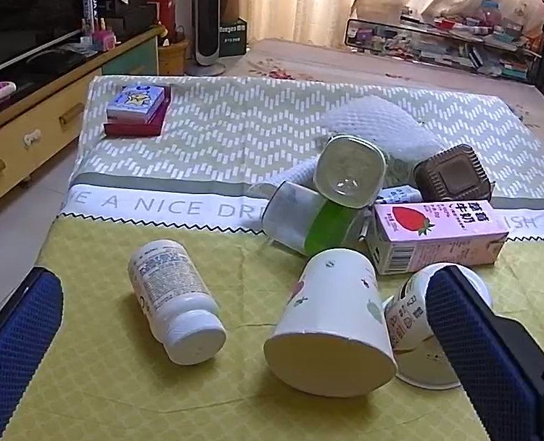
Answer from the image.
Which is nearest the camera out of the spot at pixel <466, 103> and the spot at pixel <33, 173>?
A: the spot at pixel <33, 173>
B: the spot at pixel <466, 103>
B: the spot at pixel <466, 103>
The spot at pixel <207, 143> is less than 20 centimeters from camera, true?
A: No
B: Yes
A: No
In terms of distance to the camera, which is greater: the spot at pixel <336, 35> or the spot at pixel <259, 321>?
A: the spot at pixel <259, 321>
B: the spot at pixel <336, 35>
B: the spot at pixel <336, 35>
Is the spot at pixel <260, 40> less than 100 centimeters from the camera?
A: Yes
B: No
B: No
